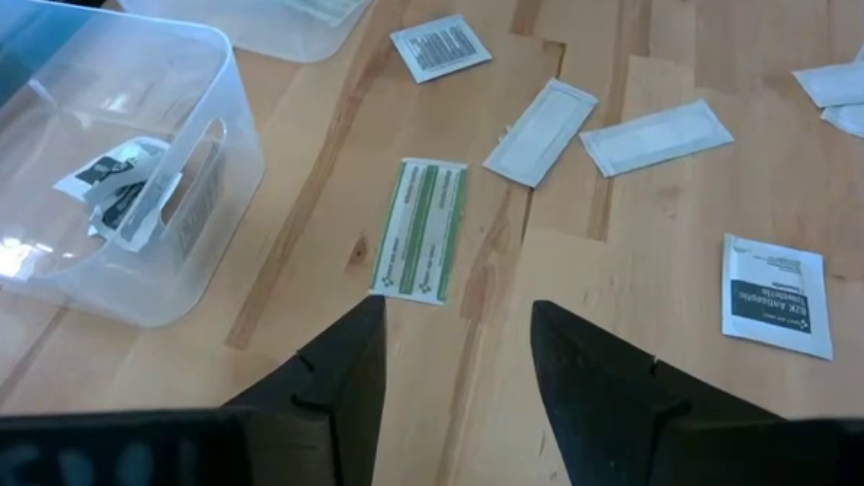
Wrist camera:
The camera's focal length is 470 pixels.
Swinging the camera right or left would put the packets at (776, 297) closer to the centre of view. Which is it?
right
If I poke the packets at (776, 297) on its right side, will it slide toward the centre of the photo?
yes
